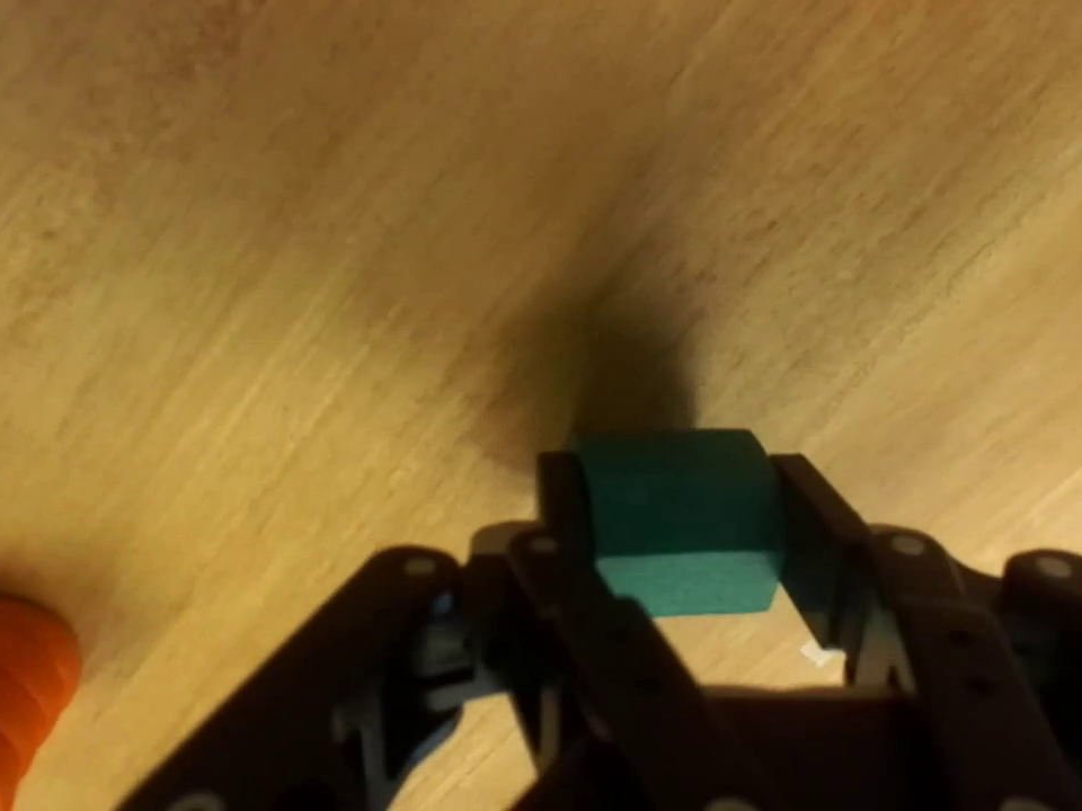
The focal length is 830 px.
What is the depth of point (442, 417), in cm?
17.4
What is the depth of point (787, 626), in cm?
23.8
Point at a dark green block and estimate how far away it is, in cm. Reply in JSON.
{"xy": [684, 508], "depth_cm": 15.2}
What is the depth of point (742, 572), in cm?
15.2
